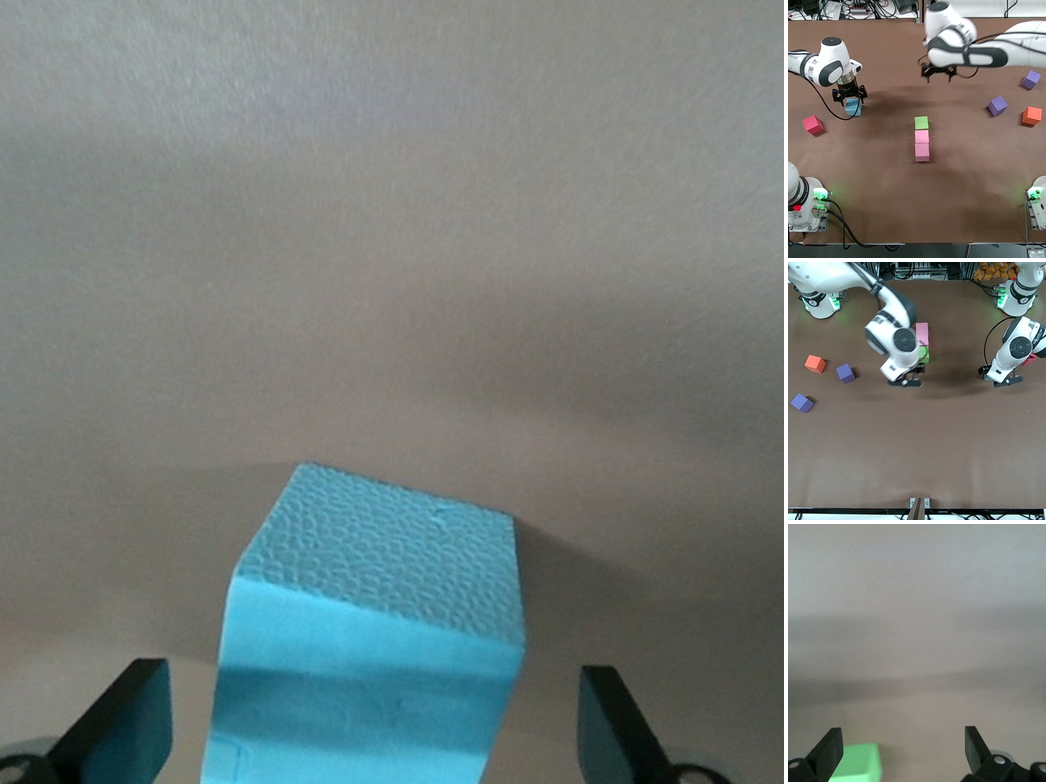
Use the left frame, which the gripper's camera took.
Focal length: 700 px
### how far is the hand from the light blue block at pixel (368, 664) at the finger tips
Approximately 34 millimetres

